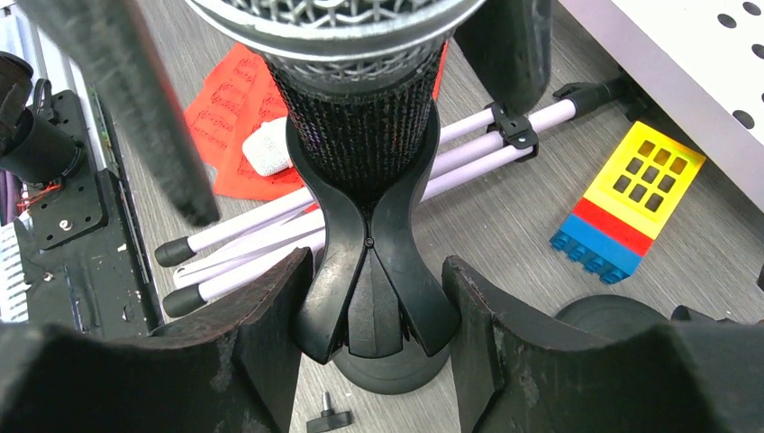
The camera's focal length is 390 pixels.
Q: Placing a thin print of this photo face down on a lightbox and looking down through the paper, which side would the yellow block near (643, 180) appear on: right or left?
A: left
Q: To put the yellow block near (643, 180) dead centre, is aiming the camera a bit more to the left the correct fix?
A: no
